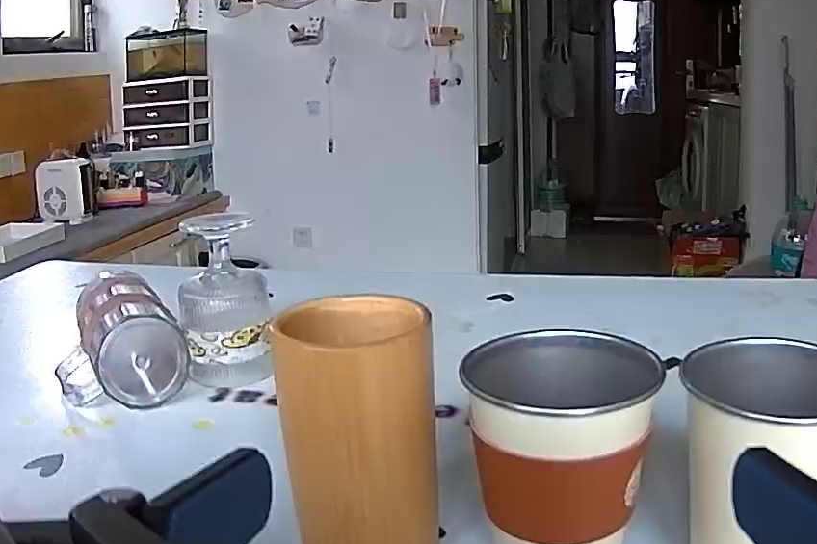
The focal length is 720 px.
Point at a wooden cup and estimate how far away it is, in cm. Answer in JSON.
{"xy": [350, 357], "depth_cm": 26.8}
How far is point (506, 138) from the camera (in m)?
3.22
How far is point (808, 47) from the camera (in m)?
2.28
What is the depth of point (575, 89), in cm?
442.9
